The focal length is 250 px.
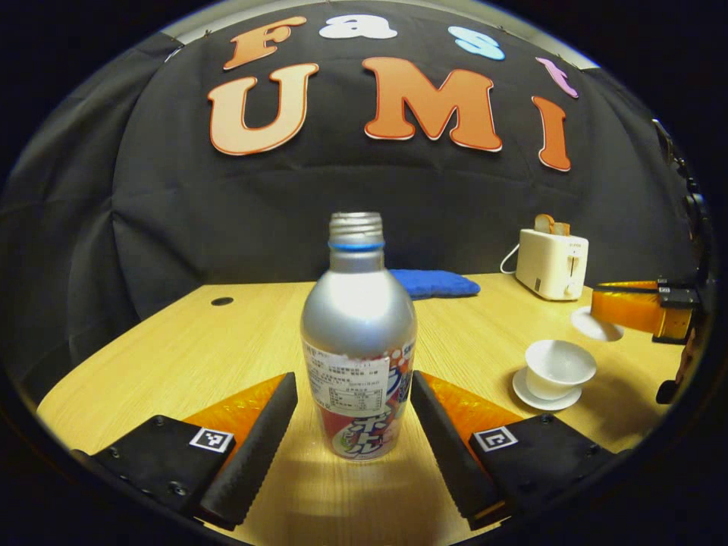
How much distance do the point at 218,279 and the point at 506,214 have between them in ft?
2.573

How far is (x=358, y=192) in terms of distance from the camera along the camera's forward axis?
50.4cm

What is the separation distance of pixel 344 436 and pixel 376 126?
579 mm

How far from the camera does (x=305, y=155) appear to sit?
1.511 ft

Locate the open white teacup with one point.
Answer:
(559, 366)

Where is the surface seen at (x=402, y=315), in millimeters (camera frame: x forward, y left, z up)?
(101, -16, -20)

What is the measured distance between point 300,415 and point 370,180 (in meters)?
0.496

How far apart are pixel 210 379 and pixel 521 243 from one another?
0.689m

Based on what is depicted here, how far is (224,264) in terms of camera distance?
1.728ft

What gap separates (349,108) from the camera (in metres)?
0.425

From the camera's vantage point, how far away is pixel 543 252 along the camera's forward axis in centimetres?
42.2

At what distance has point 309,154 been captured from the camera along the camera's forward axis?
1.508ft

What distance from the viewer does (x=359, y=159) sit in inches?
18.65

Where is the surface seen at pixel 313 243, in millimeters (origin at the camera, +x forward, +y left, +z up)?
(542, 115, 76)

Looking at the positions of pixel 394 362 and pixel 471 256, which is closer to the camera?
pixel 394 362

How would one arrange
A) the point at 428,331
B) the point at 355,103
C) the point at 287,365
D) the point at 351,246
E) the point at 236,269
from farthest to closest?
1. the point at 236,269
2. the point at 355,103
3. the point at 428,331
4. the point at 287,365
5. the point at 351,246

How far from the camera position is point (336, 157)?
468 mm

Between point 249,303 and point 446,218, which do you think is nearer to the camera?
point 249,303

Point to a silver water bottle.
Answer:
(359, 318)
